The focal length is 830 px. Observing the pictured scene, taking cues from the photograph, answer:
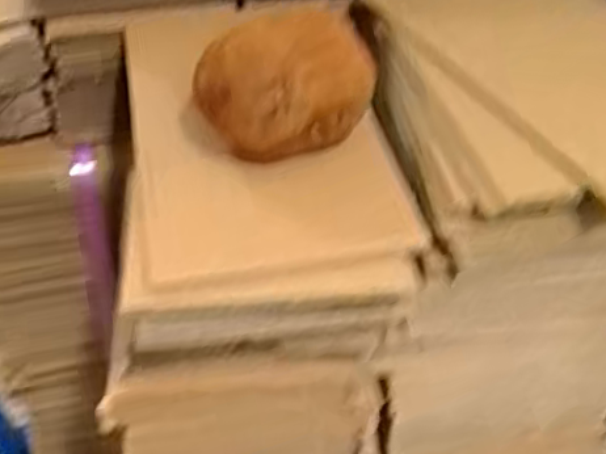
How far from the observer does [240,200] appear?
0.295 metres

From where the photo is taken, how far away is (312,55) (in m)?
0.237

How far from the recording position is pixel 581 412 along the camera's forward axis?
0.291 metres

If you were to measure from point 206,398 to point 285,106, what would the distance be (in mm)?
94

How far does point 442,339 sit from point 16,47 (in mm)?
199

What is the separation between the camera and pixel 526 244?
0.249 m

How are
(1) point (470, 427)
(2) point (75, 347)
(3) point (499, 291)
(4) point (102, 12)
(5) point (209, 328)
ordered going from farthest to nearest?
(2) point (75, 347) > (4) point (102, 12) > (1) point (470, 427) > (3) point (499, 291) > (5) point (209, 328)

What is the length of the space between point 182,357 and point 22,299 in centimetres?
17.9

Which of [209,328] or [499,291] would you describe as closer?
[209,328]

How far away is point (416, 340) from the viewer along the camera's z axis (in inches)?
10.32

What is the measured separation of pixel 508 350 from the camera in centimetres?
27.1

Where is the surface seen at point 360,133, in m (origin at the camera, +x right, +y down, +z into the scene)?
(0.020, -0.033, 0.291)

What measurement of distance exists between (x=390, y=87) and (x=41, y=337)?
231 millimetres

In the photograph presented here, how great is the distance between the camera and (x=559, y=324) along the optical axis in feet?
0.882

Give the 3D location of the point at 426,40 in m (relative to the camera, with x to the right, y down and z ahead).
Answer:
(0.044, -0.066, 0.292)

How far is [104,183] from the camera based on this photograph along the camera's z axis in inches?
14.77

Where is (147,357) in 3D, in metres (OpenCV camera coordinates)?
(-0.048, 0.040, 0.256)

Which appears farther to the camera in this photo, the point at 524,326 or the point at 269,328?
the point at 524,326

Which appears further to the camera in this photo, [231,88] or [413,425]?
[413,425]

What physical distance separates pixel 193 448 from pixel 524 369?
11.1cm

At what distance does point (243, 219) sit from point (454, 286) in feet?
0.273

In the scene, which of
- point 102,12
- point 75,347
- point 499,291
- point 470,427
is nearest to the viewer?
point 499,291

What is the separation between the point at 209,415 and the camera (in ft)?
0.861
